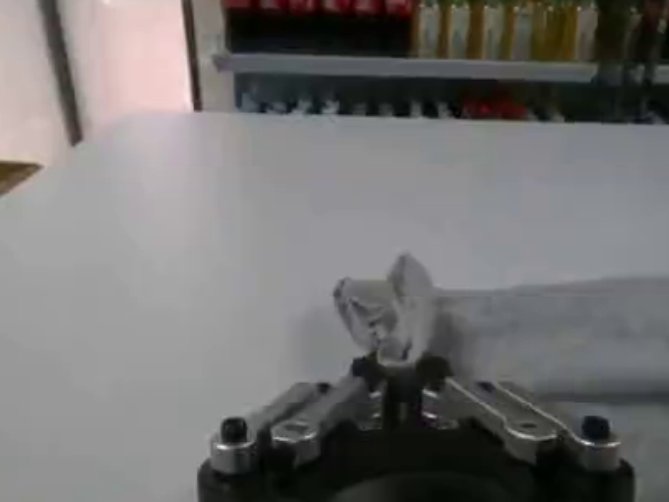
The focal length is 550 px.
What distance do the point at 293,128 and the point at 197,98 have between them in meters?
0.857

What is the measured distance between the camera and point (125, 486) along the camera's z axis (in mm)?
171

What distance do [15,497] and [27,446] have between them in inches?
0.76

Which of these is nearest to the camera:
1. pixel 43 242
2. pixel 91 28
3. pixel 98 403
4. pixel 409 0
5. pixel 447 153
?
pixel 98 403

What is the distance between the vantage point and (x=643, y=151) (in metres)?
0.417

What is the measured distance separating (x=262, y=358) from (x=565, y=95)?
132.3 cm

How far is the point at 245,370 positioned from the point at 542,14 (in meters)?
1.251

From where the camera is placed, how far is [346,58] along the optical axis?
1.217 meters

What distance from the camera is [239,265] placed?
27.8 centimetres

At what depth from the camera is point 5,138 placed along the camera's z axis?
80.94 inches

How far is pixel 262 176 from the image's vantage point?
0.369 meters

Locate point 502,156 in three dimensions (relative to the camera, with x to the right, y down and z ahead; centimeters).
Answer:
(12.7, -7.1, 40.5)

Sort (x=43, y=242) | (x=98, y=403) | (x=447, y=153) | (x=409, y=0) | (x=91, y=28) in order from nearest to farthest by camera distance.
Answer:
(x=98, y=403) → (x=43, y=242) → (x=447, y=153) → (x=409, y=0) → (x=91, y=28)

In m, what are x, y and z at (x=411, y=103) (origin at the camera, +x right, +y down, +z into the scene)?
(0.190, -0.361, 1.324)

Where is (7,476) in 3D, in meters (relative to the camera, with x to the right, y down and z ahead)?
(-0.100, 0.069, 0.174)

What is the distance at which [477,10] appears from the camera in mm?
1208

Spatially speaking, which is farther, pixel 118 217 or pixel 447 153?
pixel 447 153

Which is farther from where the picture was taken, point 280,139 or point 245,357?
point 280,139

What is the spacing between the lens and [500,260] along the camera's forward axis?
0.923 ft

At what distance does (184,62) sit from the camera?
1889 millimetres

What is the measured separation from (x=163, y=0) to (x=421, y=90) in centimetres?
99.8

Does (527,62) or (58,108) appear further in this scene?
(58,108)

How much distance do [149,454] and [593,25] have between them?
1.337m
